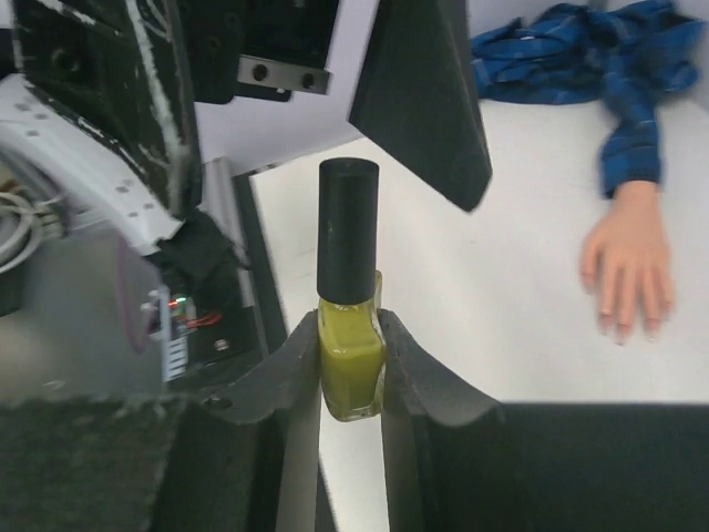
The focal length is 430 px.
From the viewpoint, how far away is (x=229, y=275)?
0.563 metres

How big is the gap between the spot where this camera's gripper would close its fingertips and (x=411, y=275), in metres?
0.429

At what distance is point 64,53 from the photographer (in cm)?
11.8

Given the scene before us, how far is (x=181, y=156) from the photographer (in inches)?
3.66

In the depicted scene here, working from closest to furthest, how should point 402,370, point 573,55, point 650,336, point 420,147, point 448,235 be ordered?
point 402,370 < point 420,147 < point 650,336 < point 448,235 < point 573,55

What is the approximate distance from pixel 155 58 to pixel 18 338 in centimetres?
69.9

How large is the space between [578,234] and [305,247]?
374 millimetres

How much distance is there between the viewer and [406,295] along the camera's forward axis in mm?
556

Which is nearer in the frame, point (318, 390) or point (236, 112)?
point (318, 390)

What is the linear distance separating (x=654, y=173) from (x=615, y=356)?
9.82 inches

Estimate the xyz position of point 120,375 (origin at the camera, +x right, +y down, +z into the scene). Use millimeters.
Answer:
(-305, 134, 555)

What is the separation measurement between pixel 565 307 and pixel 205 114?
626 millimetres

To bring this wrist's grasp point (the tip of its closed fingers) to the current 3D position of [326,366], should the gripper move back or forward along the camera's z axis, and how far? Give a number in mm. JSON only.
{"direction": "back", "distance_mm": 34}

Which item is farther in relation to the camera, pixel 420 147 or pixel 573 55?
pixel 573 55

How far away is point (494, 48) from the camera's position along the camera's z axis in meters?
0.715

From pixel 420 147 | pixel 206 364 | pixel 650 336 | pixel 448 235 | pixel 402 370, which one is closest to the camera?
pixel 402 370

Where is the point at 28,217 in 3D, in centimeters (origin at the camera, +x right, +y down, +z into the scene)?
(-54.6, -8.9, 71.4)

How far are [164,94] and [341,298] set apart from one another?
0.064m

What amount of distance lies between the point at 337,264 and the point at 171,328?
1.780 feet

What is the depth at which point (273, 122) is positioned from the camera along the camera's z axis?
2.514 ft

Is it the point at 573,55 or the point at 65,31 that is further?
the point at 573,55

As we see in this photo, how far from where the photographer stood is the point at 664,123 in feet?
2.152

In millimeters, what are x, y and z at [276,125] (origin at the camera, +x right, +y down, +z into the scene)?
(-142, -261, 773)

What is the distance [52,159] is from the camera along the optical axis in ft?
1.308

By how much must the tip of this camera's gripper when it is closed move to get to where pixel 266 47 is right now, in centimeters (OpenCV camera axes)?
(-3.1, -9.9, 0.7)

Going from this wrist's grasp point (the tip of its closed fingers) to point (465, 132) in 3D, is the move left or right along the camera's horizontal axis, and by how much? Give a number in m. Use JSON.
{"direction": "right", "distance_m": 0.036}

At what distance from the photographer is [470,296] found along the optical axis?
1.768ft
